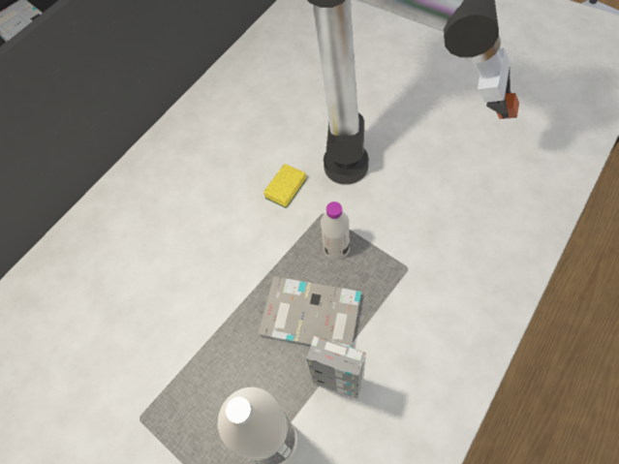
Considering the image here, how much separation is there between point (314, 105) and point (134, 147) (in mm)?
460

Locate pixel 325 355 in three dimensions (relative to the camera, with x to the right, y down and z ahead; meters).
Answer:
(0.026, 0.191, 0.782)

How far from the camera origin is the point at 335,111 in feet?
3.188

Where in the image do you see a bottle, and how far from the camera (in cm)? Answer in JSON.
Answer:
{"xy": [257, 427], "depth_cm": 64.8}

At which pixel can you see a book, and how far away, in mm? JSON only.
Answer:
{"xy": [309, 313], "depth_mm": 985}

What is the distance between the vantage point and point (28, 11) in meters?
1.362

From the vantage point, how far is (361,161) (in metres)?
1.133

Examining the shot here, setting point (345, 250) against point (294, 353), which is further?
point (345, 250)

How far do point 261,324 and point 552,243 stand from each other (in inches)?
24.33

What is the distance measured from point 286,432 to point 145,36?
2.917ft

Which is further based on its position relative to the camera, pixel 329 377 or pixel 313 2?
pixel 329 377

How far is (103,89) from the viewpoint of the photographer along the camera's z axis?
109.2 centimetres

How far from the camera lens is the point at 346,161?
3.548 feet

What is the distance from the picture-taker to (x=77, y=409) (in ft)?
3.106

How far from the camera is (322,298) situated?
99.8cm

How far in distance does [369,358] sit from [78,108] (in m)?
0.787

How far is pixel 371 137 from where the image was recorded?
3.966ft

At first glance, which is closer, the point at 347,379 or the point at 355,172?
the point at 347,379

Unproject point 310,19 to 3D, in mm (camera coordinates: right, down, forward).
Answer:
(3, -600, 1428)

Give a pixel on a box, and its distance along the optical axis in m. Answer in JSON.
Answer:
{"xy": [336, 366], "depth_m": 0.773}
